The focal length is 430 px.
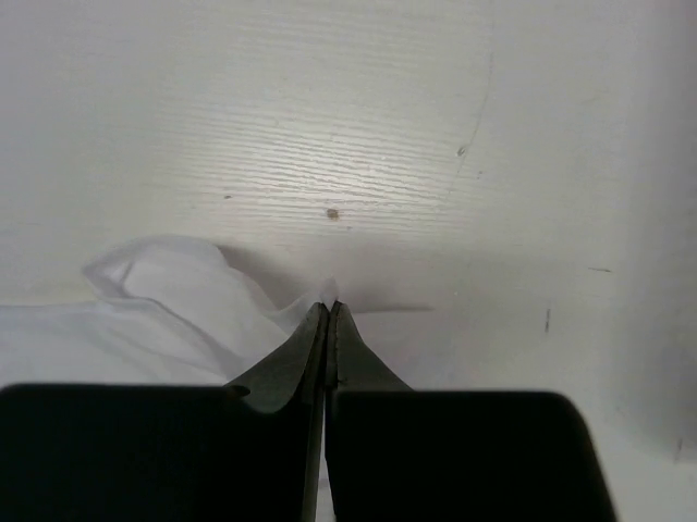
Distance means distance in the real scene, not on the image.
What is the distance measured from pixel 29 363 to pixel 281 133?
0.611ft

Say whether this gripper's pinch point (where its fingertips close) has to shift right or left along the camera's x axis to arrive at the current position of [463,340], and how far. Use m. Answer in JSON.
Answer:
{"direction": "right", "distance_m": 0.067}

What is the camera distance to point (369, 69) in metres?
0.213

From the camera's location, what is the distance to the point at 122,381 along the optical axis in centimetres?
23.2

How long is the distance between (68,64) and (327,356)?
0.216m

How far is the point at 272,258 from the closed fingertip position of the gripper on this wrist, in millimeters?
84

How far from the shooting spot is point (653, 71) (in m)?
0.212

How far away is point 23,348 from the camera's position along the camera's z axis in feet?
0.754

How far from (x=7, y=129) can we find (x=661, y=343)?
1.187 ft

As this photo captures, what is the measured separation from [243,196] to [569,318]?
0.599 ft

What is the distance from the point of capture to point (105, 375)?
23.1 cm

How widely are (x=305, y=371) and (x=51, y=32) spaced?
0.234 m

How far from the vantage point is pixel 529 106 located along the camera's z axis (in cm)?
21.4

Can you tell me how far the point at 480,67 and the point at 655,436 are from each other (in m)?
0.219

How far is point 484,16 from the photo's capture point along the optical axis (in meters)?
0.210

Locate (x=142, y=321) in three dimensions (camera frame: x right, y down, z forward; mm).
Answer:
(-109, 28, 224)

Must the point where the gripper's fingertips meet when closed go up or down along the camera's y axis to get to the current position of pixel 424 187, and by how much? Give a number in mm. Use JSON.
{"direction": "up", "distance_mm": 58}

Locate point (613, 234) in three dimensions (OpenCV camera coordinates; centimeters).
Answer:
(13.8, -1.7, 22.0)

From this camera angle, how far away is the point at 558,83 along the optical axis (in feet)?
0.698

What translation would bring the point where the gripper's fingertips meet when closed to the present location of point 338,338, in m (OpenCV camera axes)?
(0.004, 0.002, -0.041)

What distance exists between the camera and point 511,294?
8.81 inches

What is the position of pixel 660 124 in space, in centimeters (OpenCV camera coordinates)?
(15.9, -7.3, 21.4)
